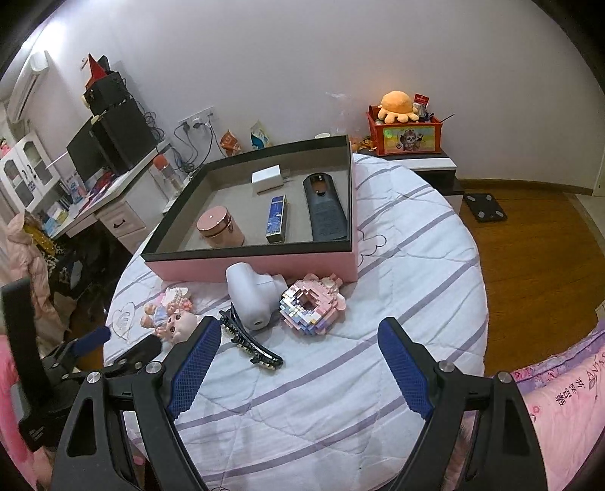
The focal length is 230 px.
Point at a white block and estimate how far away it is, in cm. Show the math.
Pixel: (267, 178)
Edge pixels: (251, 184), (281, 175)
Apparent size = sqrt((281 - 251)^2 + (184 - 175)^2) = 31 px
Real size ≈ 5.1 cm
Distance = focal length * real size / apparent size = 230 * 5.1 / 31 = 37.8 cm
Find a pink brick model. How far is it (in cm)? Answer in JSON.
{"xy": [312, 306], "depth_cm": 21.4}
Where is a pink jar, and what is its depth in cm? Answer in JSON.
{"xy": [220, 227], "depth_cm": 26.9}
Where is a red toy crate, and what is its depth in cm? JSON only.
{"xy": [407, 134], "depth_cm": 83.9}
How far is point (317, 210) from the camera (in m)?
0.29
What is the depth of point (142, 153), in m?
0.97
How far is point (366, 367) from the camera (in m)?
0.17
